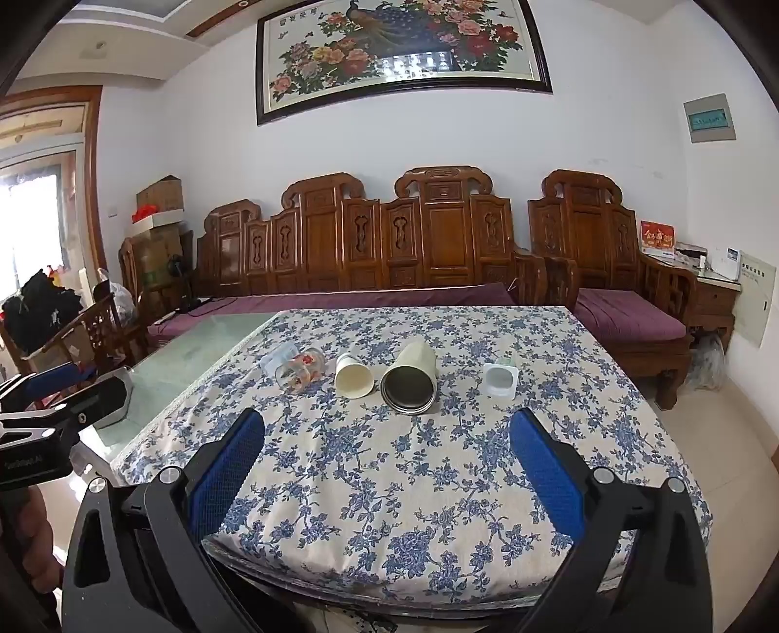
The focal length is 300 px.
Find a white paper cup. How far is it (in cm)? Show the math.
Position in the image: (353, 377)
Endpoints: (352, 398), (356, 357)
Apparent size = sqrt((356 - 352)^2 + (398 - 357)^2) = 41 px
Actual size: about 7.7 cm
Depth = focal length * actual size / apparent size = 300 * 7.7 / 41 = 56.3 cm
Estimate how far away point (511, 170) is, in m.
1.366
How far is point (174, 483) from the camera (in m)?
0.060
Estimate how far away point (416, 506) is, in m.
0.318
